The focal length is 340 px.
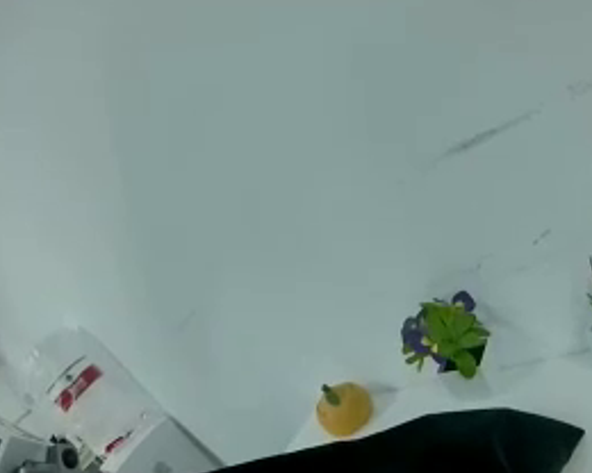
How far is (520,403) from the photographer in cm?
33.3

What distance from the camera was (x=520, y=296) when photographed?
370 millimetres

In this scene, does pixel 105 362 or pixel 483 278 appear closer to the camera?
pixel 483 278

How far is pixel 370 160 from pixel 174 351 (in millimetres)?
767

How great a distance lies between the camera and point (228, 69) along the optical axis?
0.505 m

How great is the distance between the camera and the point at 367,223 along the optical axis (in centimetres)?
46.4

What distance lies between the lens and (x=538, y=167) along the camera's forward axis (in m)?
0.323

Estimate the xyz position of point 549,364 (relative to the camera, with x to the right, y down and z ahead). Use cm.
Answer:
(33.9, 15.7, 35.6)

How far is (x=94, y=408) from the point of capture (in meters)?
1.093

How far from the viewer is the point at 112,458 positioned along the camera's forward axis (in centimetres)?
101.4

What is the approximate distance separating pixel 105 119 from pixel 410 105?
604 mm

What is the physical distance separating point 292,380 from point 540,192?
581mm

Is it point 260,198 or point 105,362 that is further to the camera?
point 105,362

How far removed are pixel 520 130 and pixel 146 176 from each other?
0.632m

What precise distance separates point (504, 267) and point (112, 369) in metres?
1.338

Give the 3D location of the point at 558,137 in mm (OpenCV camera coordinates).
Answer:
(263, -121, 303)

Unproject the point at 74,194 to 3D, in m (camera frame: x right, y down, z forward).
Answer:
(-0.578, -0.133, 0.887)

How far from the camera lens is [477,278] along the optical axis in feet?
1.309

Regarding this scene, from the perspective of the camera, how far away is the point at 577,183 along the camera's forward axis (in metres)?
0.302

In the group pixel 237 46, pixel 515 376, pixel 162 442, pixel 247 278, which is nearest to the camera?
pixel 515 376

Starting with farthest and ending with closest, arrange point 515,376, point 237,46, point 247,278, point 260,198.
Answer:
point 247,278
point 260,198
point 237,46
point 515,376

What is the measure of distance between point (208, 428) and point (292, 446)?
2.002 feet

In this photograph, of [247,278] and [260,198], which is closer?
[260,198]
